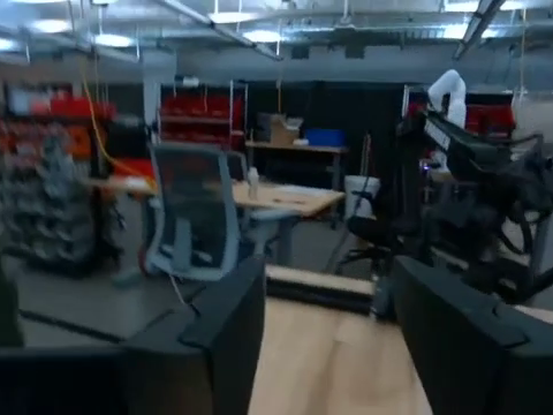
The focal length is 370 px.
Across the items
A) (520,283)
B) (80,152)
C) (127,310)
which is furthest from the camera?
(80,152)

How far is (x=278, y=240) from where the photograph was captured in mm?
2453

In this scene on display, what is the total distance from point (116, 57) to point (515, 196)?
4640 mm

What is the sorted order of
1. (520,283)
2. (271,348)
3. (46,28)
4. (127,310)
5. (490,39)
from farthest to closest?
(490,39) → (46,28) → (127,310) → (271,348) → (520,283)

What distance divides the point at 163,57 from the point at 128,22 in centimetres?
50.9

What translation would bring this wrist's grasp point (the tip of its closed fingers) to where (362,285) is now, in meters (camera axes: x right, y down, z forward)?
(0.203, 0.178, 0.827)

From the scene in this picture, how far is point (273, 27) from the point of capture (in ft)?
14.66

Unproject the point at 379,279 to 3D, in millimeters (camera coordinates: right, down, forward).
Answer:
(247, 172, 877)

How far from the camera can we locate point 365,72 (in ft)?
14.94

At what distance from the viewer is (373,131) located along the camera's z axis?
4399 millimetres

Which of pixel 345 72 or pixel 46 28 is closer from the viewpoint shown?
pixel 46 28

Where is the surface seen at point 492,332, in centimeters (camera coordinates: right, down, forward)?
(3.7, 2.1, 6.1)

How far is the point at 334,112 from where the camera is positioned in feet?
14.69

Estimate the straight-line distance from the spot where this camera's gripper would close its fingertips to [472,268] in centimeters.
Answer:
45.7

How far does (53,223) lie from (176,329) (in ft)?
11.25

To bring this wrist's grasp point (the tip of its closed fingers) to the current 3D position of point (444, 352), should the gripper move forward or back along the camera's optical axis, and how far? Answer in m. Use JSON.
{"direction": "back", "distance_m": 0.032}

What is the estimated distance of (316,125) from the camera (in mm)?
4514

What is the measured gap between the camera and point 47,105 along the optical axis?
2.80 metres

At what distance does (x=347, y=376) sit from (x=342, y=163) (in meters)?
4.05

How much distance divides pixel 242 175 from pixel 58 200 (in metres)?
1.46

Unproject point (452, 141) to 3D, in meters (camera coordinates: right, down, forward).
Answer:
(0.272, -0.102, 0.561)

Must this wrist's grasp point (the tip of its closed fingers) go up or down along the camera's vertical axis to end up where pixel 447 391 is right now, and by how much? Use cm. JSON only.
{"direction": "down", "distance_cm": 1.8}

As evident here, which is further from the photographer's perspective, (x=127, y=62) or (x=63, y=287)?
(x=127, y=62)

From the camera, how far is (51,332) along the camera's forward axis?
2247mm

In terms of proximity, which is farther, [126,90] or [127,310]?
[126,90]

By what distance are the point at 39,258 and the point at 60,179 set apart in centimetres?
69.9

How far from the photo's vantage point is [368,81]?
4.55 metres
